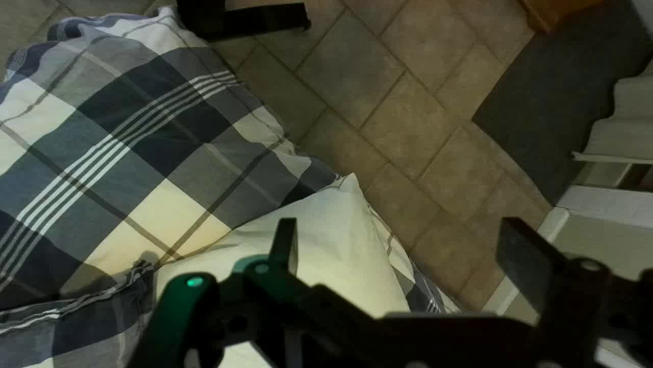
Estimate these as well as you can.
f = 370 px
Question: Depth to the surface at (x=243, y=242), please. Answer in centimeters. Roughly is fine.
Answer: 57

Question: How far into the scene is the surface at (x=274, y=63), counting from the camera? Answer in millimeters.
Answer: 1279

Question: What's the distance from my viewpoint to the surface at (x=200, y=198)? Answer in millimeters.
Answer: 563

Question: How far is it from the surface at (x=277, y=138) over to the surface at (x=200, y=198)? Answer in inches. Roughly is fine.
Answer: 7

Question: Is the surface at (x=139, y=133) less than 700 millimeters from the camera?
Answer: Yes.

